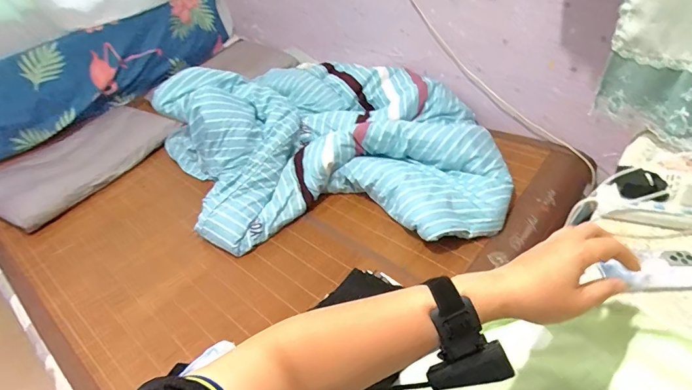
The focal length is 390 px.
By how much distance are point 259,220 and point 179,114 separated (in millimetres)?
552

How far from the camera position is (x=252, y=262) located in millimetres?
1223

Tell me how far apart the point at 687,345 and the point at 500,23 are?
1245 mm

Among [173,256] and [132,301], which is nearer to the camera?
[132,301]

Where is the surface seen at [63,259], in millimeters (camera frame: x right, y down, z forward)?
(-993, 227, 1364)

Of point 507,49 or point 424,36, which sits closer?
point 507,49

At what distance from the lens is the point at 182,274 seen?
1.26m

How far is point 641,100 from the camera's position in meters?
0.85

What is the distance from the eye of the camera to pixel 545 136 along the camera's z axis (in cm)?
145.9

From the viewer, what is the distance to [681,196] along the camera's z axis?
0.71 metres

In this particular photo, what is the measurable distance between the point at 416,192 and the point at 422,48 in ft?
2.36

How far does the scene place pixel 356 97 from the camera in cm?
161.0

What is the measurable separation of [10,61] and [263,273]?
1.44 metres

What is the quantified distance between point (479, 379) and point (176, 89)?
55.67 inches

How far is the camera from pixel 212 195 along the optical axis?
1.32 m

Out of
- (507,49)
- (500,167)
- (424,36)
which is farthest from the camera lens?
(424,36)

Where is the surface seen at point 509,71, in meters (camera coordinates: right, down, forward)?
(0.596, -0.450, 1.415)

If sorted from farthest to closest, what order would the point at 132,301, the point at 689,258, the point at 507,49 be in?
the point at 507,49 → the point at 132,301 → the point at 689,258

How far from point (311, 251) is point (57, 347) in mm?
764

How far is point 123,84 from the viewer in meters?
1.88

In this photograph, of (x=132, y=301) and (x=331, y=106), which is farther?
(x=331, y=106)

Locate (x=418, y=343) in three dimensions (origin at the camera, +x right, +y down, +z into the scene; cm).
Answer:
(5.9, 12.1, 31.5)

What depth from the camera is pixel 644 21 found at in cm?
76.0
